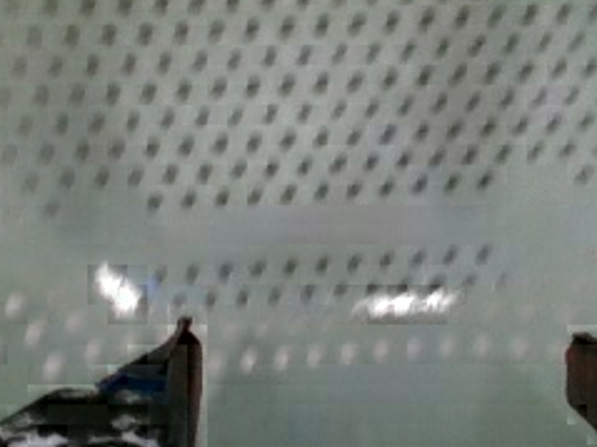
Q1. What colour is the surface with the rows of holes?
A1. It is a pale grey with a slight green tint.

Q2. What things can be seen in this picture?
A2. A pale perforated surface, bright patches of glare, pale spots and two dark gripper fingers are in view.

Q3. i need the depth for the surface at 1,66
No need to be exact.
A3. Its depth is about 20 centimeters.

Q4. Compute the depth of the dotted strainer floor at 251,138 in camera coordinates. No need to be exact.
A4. 21 centimeters, roughly.

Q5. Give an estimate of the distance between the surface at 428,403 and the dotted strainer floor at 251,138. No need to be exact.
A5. Somewhere around 9 centimeters.

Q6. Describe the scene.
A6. The camera looks closely at a pale, smooth surface covered with rows of small dark holes, with a plain band running across it. Bright glare and a row of pale spots appear lower down. Dark gripper fingers show at the bottom left and at the right edge, and the picture is blurry.

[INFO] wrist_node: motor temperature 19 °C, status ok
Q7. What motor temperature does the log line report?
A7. The log line reports a motor temperature of 19 °C.

